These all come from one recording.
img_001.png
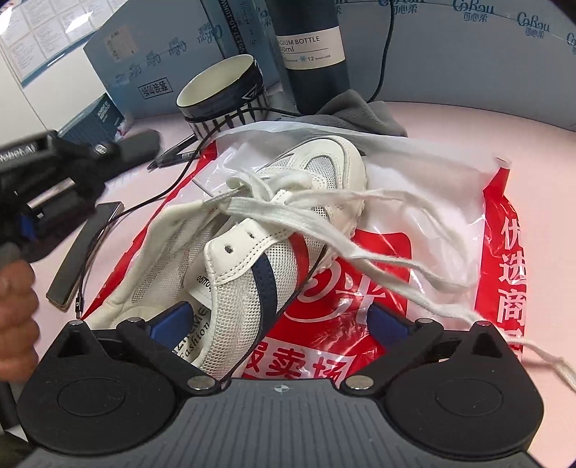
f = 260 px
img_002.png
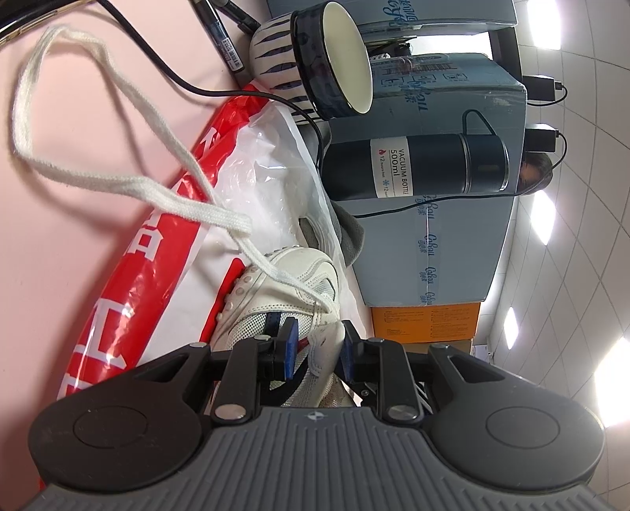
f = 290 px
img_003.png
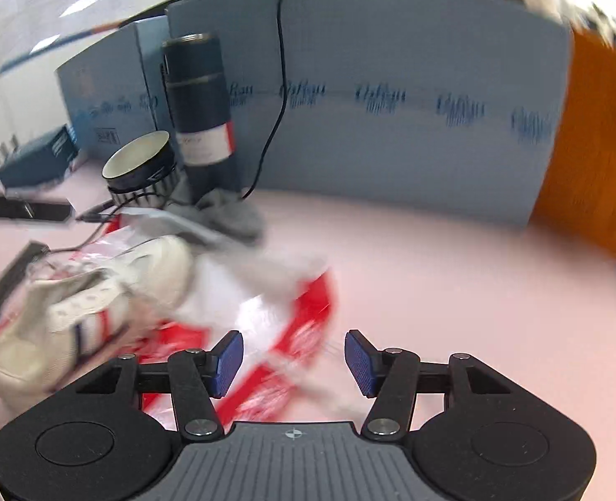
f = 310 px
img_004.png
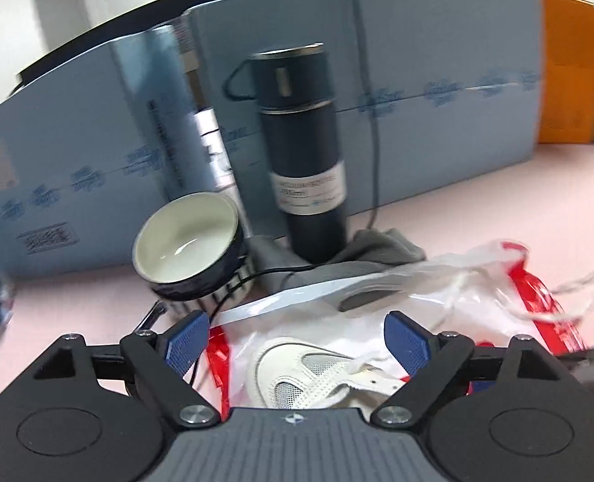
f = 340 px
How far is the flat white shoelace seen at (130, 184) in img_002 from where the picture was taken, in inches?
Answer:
3.4 inches
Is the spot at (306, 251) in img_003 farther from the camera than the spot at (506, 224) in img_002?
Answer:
no
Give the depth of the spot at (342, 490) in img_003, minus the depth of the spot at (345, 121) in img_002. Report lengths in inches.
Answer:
-10.9 inches
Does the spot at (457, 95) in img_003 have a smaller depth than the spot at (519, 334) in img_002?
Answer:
yes
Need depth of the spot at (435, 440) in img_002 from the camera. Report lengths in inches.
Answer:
2.0 inches
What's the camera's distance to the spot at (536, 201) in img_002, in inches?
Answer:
123.6 inches
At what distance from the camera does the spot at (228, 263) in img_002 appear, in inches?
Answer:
7.3 inches
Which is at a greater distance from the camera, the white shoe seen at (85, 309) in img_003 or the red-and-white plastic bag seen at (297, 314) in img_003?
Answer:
the red-and-white plastic bag
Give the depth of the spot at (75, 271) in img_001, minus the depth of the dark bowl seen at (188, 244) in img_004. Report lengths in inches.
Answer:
-3.9 inches
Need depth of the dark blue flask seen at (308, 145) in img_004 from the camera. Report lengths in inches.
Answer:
10.4 inches
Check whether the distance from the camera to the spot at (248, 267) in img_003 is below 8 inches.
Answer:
no
